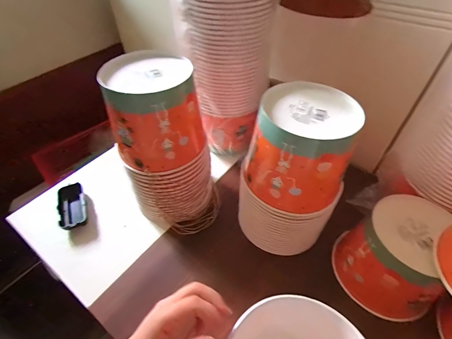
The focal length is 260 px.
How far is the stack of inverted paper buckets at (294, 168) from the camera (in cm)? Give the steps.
Edges: (320, 84), (267, 252)
Actual size ~ 29.3 cm
Size in pixels = sqrt((320 - 267)**2 + (252 - 84)**2) = 176 px
Depth = focal length * actual size / size in pixels = 260 * 29.3 / 176 = 43.3 cm
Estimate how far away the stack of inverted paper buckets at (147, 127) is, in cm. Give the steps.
Edges: (138, 51), (188, 220)
Actual size ~ 31.6 cm
Size in pixels = sqrt((188 - 138)**2 + (220 - 51)**2) = 176 px
Depth = focal length * actual size / size in pixels = 260 * 31.6 / 176 = 46.7 cm
